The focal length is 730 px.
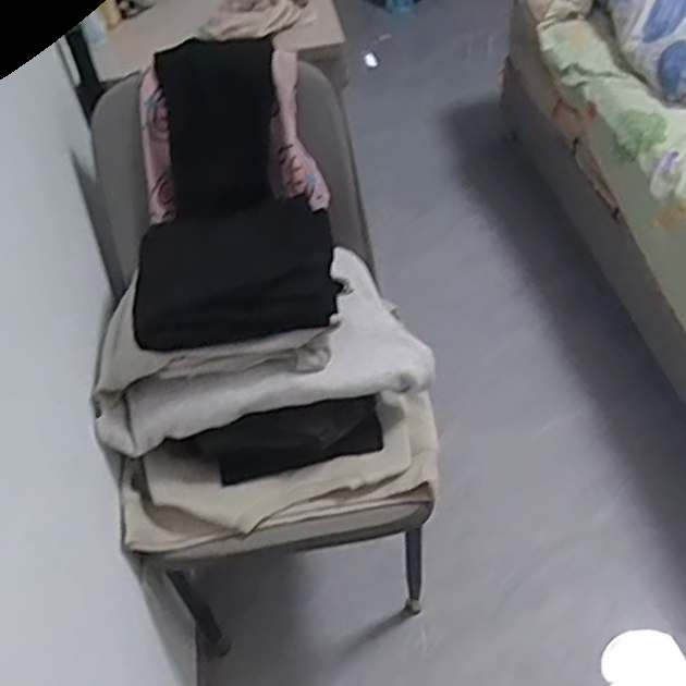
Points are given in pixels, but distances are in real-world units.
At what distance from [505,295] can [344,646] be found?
3.172ft

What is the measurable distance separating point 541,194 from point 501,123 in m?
0.32

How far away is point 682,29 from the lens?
4.670ft

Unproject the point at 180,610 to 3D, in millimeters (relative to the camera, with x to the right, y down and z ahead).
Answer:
(-252, 414, 1130)

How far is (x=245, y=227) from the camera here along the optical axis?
1.01m

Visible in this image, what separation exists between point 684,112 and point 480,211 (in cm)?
65.7

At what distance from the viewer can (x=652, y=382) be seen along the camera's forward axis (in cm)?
147.2

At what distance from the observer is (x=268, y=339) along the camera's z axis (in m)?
0.88

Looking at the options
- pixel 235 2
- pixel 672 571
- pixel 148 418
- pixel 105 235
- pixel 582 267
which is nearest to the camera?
pixel 148 418

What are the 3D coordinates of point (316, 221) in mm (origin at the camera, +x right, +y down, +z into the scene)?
(-36, -162, 974)

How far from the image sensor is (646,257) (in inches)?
55.09

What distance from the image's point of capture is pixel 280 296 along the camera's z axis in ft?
2.88

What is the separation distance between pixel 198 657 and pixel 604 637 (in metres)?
0.68

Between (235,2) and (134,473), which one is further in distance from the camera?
(235,2)

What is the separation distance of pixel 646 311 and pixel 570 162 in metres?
0.41

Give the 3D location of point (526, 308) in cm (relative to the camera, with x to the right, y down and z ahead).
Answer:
(45.0, -8.4, 179.1)

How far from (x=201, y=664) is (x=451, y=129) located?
1503 millimetres

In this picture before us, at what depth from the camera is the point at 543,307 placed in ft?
5.77

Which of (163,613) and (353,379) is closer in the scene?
(353,379)

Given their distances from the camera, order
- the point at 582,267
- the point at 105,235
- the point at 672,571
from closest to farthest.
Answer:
the point at 105,235 < the point at 672,571 < the point at 582,267

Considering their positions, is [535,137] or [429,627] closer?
[429,627]

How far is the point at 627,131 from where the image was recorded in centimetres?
140.9

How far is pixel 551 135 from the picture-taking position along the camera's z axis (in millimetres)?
1714
